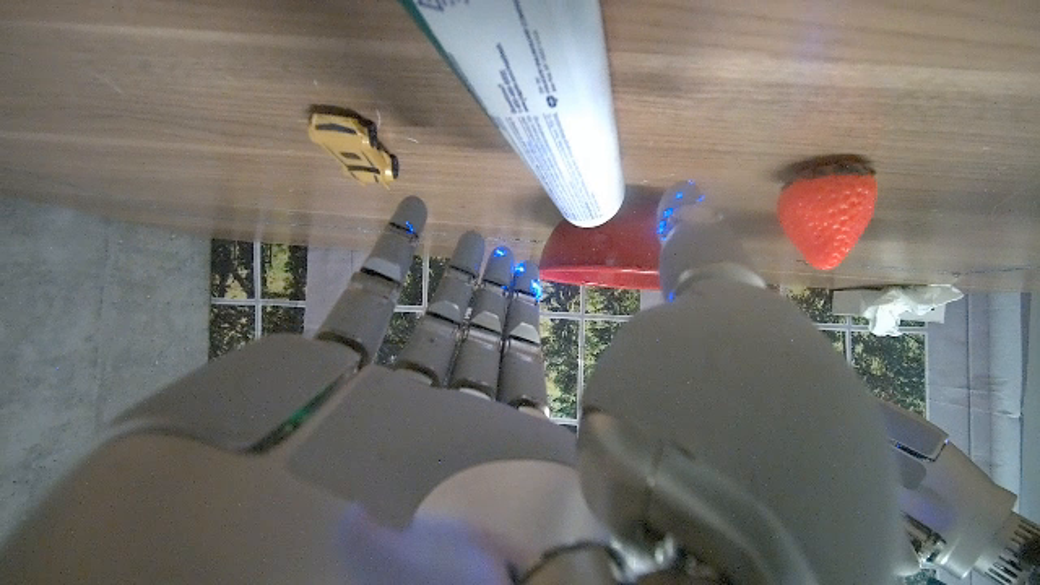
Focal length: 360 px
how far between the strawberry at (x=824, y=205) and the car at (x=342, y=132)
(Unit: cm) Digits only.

24.4

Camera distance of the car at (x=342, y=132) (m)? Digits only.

0.182

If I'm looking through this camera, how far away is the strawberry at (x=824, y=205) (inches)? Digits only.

7.2

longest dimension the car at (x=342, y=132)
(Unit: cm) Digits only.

5.6

